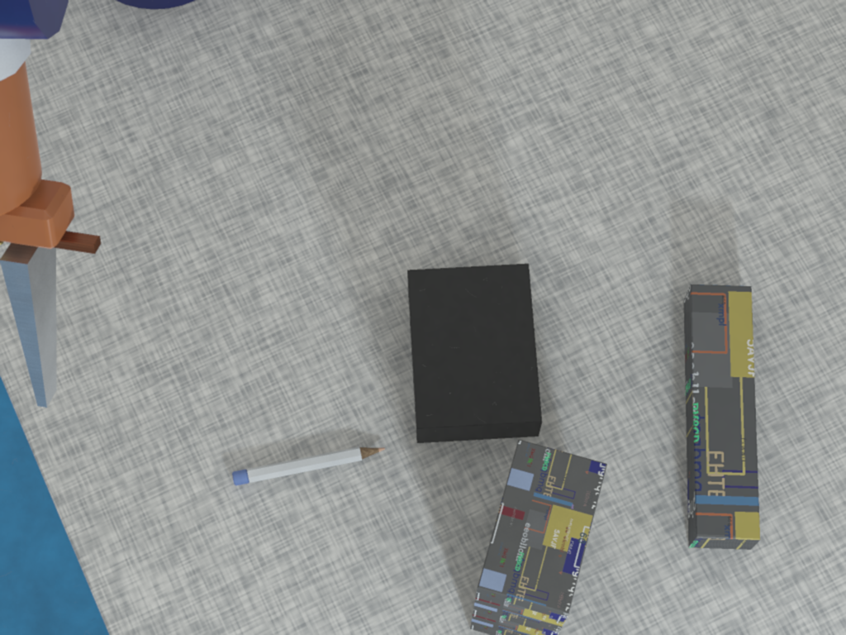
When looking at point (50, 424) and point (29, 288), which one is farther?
point (50, 424)

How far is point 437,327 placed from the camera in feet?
4.059

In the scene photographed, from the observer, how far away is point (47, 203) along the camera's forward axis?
0.820 m

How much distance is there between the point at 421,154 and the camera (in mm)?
1330

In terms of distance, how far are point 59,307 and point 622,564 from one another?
1.570 feet

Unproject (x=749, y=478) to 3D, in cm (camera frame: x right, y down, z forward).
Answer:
(23.9, 11.8, 120.3)

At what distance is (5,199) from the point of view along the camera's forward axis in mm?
805

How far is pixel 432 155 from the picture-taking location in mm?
1330

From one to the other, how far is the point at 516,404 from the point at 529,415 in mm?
13

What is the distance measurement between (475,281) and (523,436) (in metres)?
0.124

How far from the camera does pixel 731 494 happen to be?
119.9 centimetres

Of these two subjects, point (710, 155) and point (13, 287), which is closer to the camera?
point (13, 287)

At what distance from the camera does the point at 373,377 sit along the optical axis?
4.160 feet

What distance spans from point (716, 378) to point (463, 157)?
27.5 cm

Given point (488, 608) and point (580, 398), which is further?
point (580, 398)

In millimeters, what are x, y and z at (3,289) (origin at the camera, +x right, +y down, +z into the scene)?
(-330, -22, 1292)

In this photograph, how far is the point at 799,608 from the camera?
1.209m
